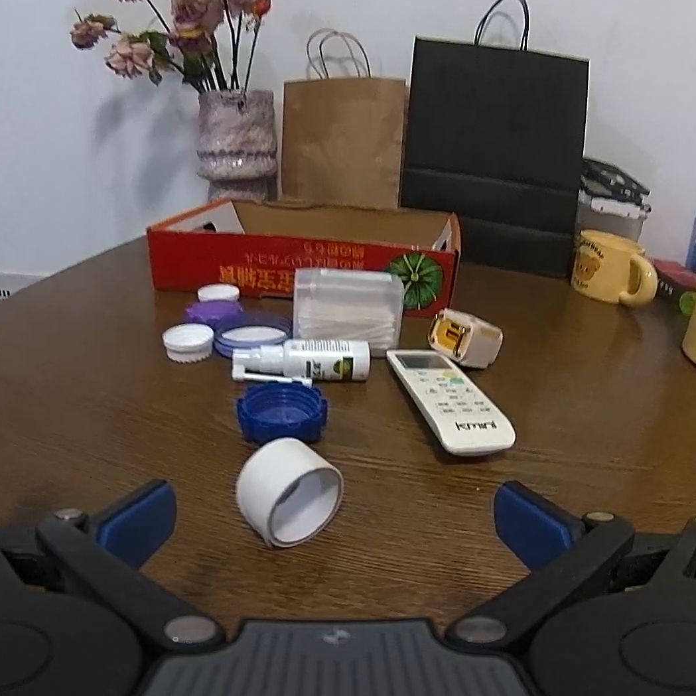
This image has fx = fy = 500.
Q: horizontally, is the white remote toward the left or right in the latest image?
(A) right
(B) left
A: (A) right
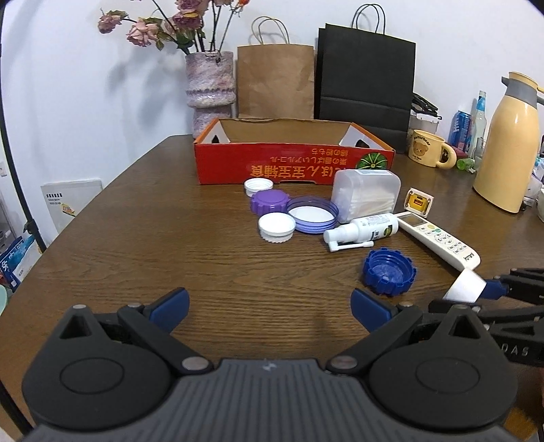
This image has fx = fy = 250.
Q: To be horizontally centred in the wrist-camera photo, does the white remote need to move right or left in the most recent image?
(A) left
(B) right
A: (A) left
